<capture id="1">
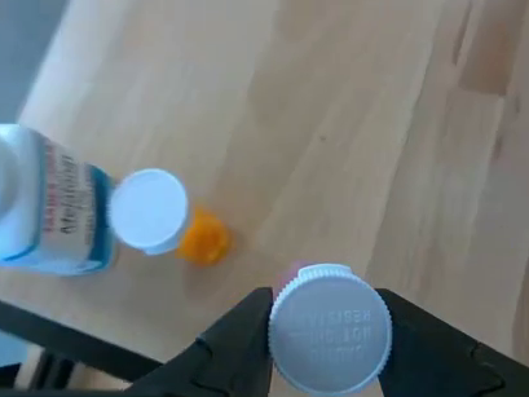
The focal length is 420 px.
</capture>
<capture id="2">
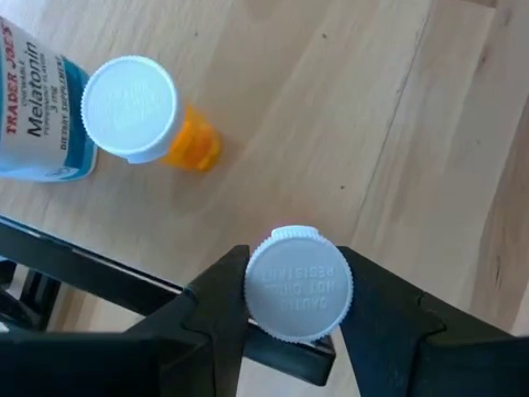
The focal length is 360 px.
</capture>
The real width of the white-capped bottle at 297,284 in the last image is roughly 0.026 metres.
